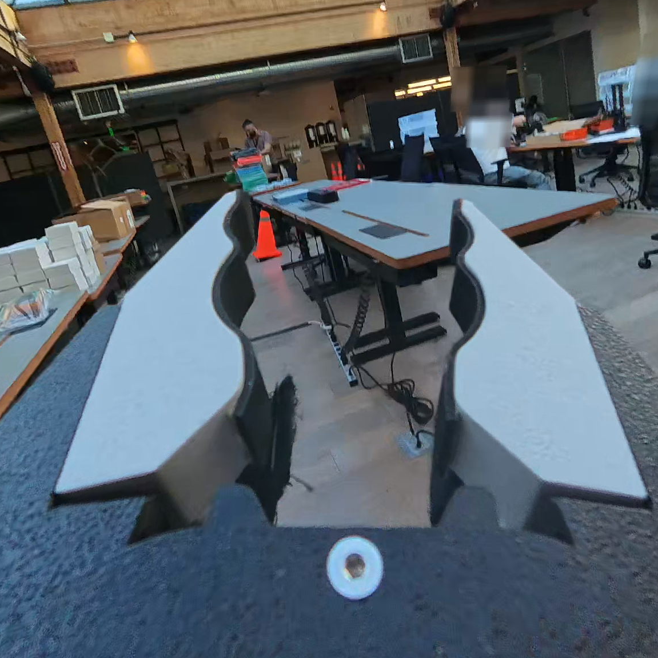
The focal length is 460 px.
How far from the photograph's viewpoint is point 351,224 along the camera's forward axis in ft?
5.99

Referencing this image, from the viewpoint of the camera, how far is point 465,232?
0.11m

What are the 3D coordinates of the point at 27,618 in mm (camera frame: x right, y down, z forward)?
(-31, 29, 57)

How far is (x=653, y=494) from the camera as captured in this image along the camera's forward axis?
0.06 meters

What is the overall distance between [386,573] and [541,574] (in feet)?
0.05

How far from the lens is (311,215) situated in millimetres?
2358

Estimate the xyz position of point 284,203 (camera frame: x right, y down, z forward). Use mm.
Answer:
(-307, -931, 3174)

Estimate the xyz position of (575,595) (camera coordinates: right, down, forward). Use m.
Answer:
(0.026, 0.026, 0.052)

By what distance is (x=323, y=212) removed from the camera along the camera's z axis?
232.2 centimetres

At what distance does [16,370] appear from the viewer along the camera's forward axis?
1319 millimetres

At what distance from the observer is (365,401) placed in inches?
87.31

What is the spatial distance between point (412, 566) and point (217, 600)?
21 mm

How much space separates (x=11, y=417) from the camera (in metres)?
0.07

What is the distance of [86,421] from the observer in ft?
0.24
